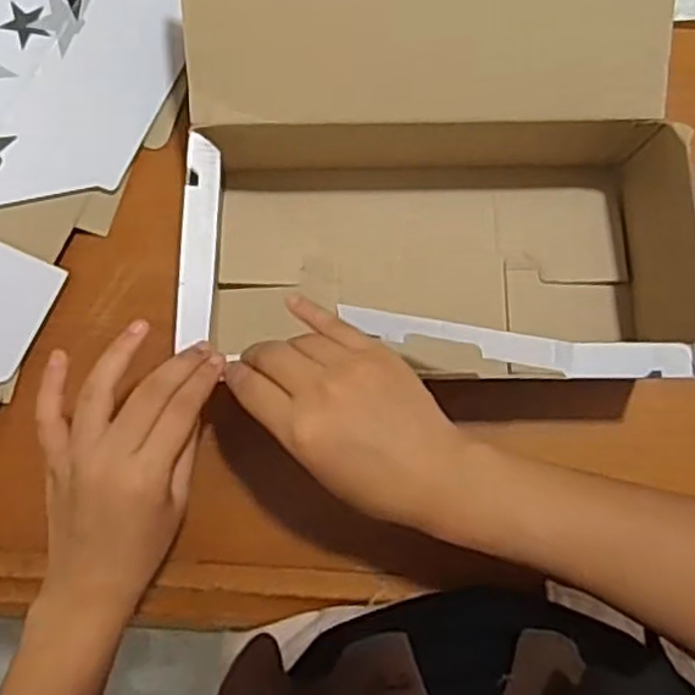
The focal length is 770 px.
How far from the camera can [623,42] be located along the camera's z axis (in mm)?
408

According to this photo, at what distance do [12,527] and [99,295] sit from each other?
15.3 cm

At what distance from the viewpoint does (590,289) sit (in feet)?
1.710

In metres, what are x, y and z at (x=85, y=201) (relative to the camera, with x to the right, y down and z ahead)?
(-0.182, -0.106, 0.527)

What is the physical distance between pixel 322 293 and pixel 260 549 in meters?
0.165

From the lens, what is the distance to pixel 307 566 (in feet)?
1.739

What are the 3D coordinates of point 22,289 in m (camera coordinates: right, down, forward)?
(-0.216, -0.045, 0.518)

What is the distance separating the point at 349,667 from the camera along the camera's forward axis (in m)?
0.375

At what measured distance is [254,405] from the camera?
393mm

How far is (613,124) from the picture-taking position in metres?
0.444

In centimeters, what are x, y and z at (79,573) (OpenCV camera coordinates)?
(-12.9, 10.1, 40.7)

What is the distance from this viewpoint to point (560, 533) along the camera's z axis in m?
0.375

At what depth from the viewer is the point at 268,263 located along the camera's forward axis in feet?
1.747

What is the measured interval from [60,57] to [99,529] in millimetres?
304

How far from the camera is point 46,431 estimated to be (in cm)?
40.6
